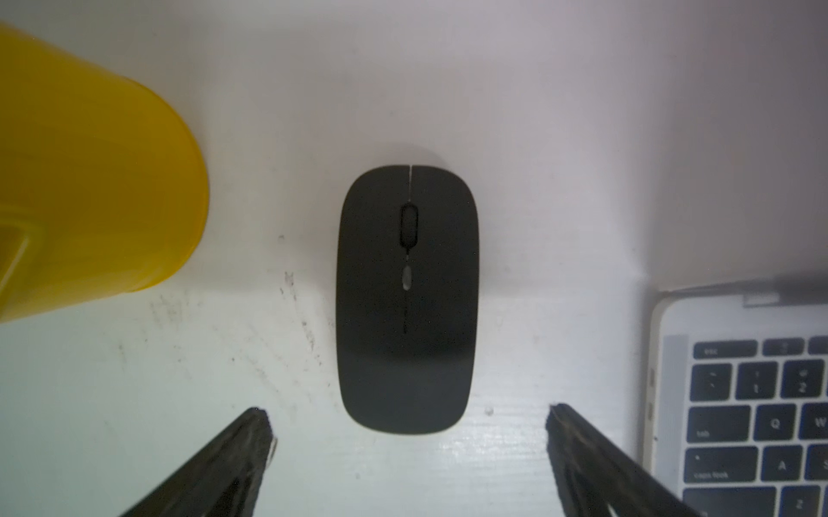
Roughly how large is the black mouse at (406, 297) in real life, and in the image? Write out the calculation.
Real span ≈ 10.7 cm
Endpoints: (402, 433), (411, 166)
Apparent span = sqrt((411 - 402)^2 + (433 - 166)^2) = 267 px
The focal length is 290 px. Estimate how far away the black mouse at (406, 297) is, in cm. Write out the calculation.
Depth = focal length * real span / apparent span = 290 * 10.7 / 267 = 11.6 cm
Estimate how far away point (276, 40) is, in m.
0.126
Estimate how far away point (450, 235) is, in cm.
11.4
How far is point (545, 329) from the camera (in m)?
0.133
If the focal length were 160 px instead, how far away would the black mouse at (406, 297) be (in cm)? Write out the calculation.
Depth = focal length * real span / apparent span = 160 * 10.7 / 267 = 6.4 cm
